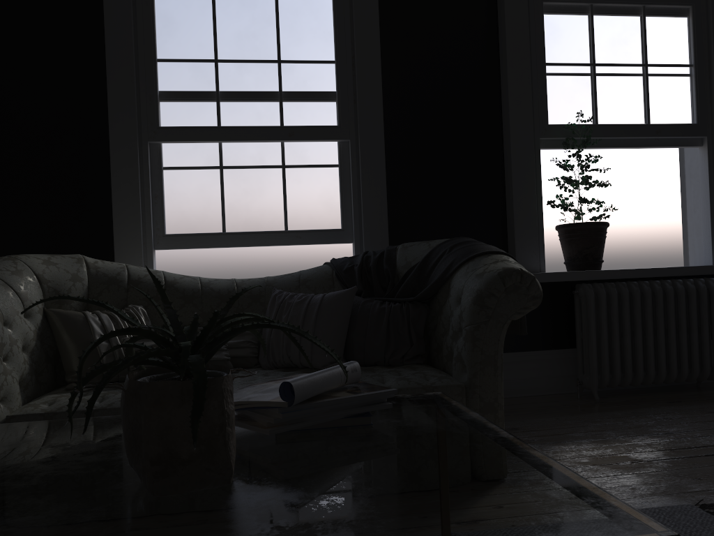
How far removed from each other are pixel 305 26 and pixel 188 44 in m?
0.81

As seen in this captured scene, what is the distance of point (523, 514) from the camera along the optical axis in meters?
0.89

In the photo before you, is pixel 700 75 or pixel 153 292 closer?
pixel 153 292

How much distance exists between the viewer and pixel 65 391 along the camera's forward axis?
296cm

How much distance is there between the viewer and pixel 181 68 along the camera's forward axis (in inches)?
165

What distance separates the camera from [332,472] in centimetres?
113

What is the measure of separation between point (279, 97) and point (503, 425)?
8.82 ft

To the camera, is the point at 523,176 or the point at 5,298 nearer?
the point at 5,298

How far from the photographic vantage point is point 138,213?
4.08m

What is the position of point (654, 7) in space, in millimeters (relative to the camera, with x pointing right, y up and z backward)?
(2271, 2083, -4720)

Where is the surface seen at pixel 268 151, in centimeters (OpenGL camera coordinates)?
(-62, 90, -433)

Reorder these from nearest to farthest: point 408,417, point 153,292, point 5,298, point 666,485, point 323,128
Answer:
point 408,417 → point 666,485 → point 5,298 → point 153,292 → point 323,128

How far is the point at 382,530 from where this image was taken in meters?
0.86

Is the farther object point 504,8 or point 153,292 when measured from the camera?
point 504,8

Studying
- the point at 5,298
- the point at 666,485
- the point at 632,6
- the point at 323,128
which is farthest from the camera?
the point at 632,6

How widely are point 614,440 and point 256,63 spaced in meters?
3.28

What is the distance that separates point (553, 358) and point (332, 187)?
209 centimetres

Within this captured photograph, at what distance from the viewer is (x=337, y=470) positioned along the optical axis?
113 centimetres

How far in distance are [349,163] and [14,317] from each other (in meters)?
2.38

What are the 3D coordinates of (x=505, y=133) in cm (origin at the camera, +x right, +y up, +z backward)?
(110, 108, -456)

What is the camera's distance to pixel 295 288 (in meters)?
3.72

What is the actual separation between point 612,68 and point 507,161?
1099mm

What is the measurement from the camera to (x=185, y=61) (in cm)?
419
